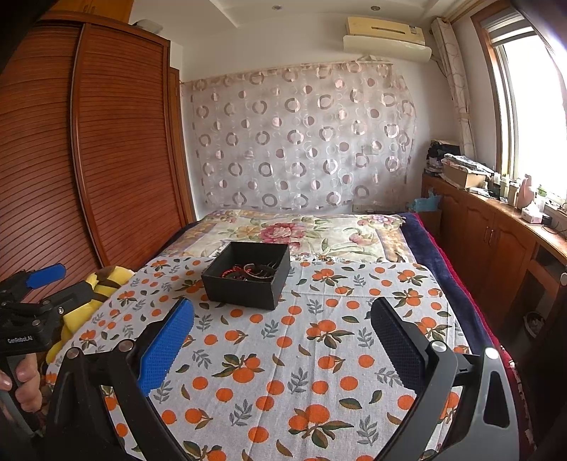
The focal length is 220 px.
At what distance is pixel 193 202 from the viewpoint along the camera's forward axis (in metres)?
2.371

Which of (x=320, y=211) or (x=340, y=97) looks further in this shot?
(x=320, y=211)

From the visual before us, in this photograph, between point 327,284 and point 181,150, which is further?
point 181,150

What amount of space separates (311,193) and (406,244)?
4.147 feet

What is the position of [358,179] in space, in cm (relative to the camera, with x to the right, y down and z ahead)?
(74.4, -57.8, 198.8)

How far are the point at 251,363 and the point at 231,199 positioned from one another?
2194 mm

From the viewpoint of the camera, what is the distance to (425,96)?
1463 millimetres

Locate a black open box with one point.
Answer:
[246,280]

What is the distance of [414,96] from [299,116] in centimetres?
119.4

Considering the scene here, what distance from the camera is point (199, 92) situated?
182.3 cm

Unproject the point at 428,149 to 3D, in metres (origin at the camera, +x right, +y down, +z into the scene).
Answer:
(1.456, -0.895, 1.684)

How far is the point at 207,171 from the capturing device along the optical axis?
219.7cm

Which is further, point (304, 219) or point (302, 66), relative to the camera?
point (302, 66)

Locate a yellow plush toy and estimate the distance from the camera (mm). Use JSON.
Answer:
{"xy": [103, 284], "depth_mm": 514}

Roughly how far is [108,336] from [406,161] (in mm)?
2343

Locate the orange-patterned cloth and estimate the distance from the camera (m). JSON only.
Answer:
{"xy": [301, 355], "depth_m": 0.258}

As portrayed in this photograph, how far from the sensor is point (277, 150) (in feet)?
6.571

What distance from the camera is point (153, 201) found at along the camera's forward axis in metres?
1.099

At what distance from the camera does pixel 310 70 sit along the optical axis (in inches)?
63.03

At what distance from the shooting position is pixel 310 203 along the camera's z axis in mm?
2179
